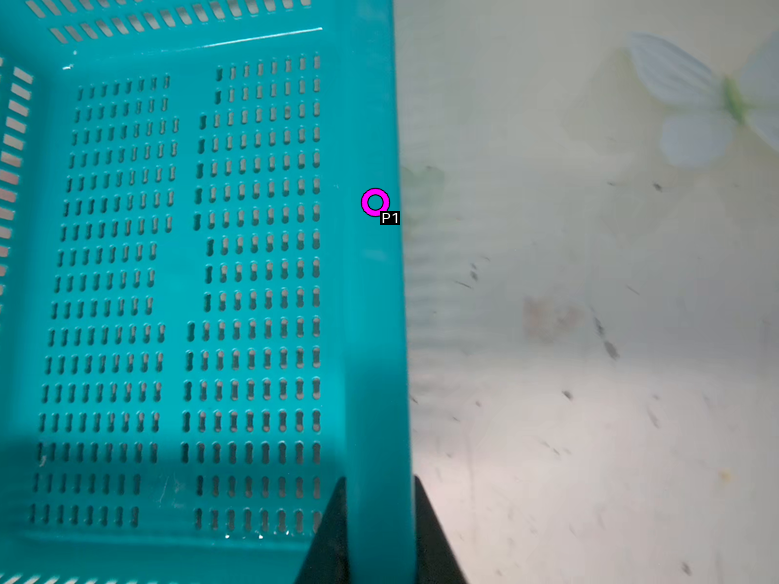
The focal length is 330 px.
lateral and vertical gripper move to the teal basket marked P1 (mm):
right: 2 / up: 74
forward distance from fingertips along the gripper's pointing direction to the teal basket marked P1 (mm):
13
